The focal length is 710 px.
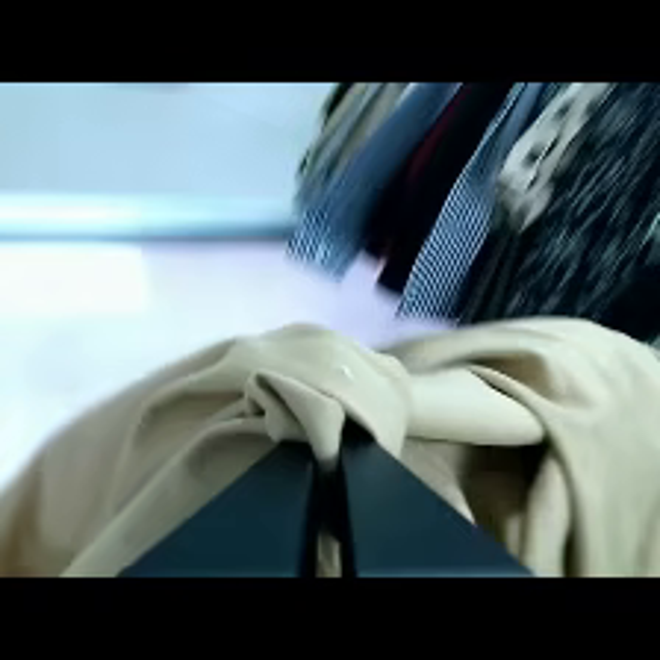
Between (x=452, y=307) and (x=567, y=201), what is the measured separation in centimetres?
22.3

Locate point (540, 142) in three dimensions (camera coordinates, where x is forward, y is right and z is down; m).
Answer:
(0.997, 0.328, -0.280)

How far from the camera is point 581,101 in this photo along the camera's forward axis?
0.97 metres

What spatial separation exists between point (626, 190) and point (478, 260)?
0.22 m

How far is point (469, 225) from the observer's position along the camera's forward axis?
1040 millimetres

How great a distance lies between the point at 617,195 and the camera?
1.00 metres

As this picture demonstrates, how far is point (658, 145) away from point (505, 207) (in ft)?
0.71

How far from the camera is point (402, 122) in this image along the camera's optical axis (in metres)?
1.09

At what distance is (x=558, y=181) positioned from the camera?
100.2 cm

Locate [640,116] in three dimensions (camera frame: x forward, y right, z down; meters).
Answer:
(0.968, 0.455, -0.308)

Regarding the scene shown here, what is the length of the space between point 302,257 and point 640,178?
1.687 feet

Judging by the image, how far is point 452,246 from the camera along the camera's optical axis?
1.05 m

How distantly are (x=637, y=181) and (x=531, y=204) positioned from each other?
0.483ft

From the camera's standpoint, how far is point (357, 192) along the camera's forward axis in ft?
3.72

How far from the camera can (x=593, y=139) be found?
3.222 ft

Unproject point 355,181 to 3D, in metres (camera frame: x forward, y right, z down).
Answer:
(1.127, 0.075, -0.255)

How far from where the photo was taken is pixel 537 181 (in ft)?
3.30

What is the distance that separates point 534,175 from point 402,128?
22.1 cm
